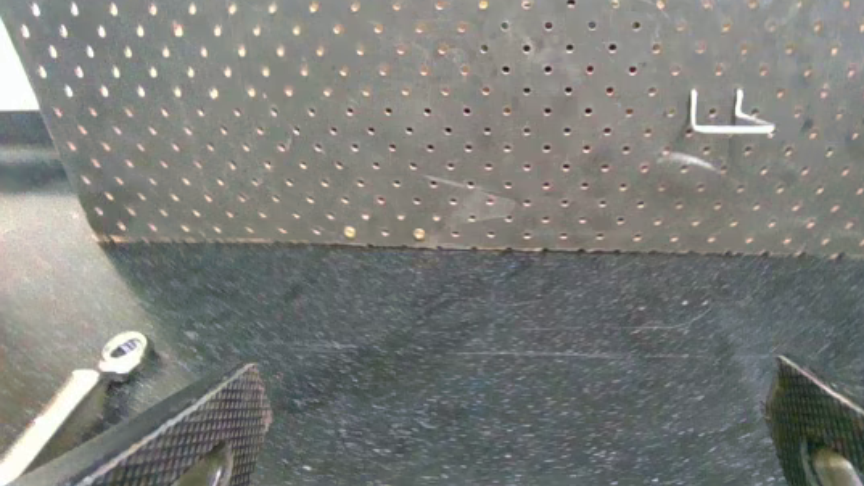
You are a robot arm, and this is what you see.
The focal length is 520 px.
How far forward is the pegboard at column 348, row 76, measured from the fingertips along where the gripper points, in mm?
256 mm along the approach axis.
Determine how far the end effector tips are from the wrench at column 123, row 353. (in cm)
Estimated at 30.8 cm.
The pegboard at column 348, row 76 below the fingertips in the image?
No.
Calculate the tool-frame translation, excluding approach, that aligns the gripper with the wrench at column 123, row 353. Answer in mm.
Move 233 mm left and 141 mm down.
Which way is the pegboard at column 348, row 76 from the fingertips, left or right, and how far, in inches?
That's 4.6 in left.
